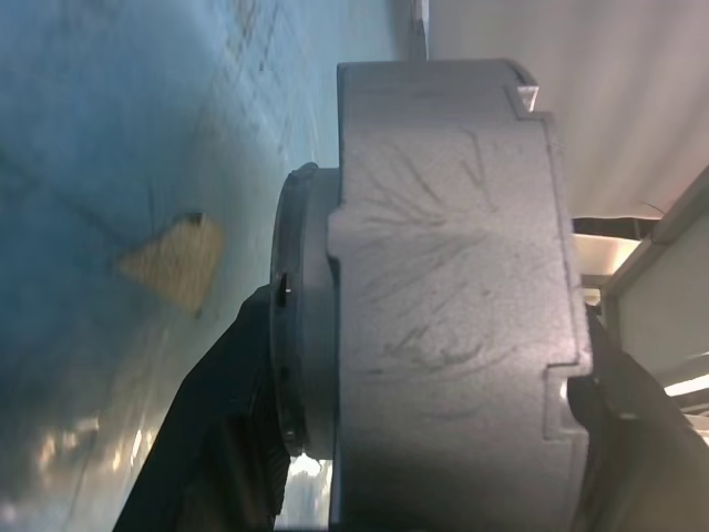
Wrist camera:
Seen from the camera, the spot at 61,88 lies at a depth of 3 inches.
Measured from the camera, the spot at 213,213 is 5 inches away.
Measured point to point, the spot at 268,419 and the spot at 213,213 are 3 inches apart.
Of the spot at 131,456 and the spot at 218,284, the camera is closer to the spot at 131,456.
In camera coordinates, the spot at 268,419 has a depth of 3 inches.
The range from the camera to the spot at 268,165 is 6 inches.
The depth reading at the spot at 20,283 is 3 inches.
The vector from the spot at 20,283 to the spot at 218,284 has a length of 2 inches.
